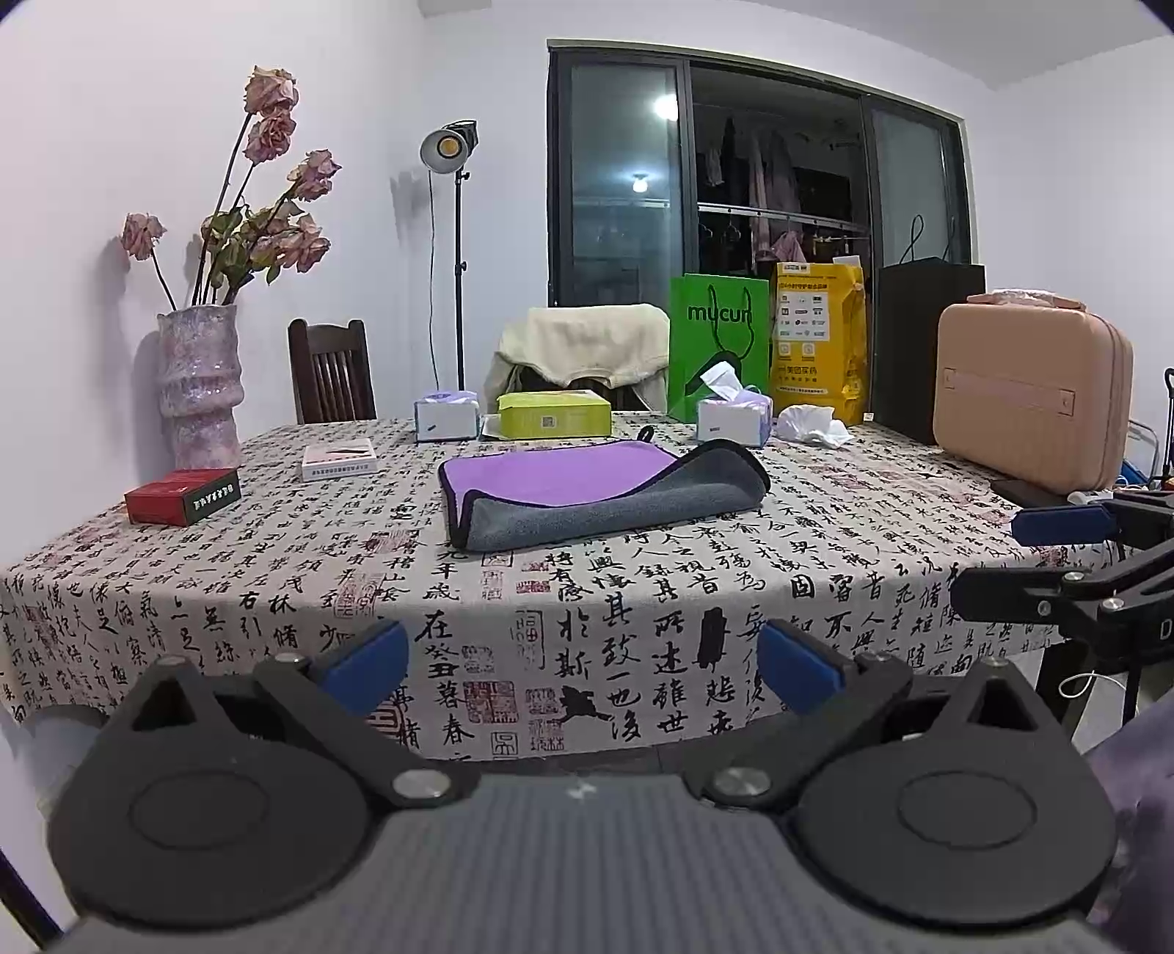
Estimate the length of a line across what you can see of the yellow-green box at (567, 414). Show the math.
Real span ≈ 17.2 cm
Opposite edges: (498, 416), (610, 413)
Apparent span = √((610 - 498)² + (416 - 413)²) = 112 px
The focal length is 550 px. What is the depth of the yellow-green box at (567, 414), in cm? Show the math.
Depth = focal length × real span / apparent span = 550 × 17.2 / 112 = 84.5 cm
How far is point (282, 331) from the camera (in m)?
1.06
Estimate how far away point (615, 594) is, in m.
0.34
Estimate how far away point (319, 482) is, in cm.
61.0
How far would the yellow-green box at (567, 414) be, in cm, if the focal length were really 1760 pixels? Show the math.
Depth = focal length × real span / apparent span = 1760 × 17.2 / 112 = 270.3 cm
